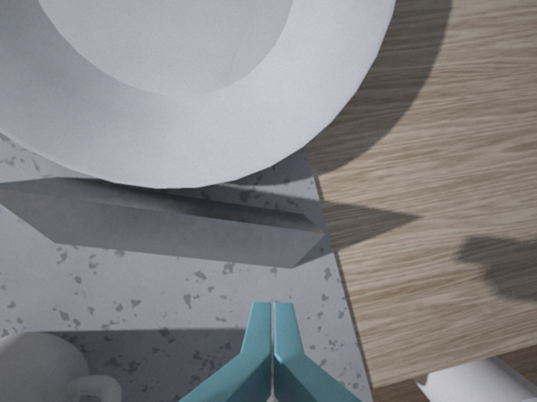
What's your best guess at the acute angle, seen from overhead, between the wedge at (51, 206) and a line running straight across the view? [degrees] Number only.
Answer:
10
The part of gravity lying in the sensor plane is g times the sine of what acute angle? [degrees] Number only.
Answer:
13
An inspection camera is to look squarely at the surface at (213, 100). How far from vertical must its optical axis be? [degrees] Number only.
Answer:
19
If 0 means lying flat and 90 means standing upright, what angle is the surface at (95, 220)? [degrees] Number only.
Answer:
46
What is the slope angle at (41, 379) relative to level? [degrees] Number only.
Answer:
88
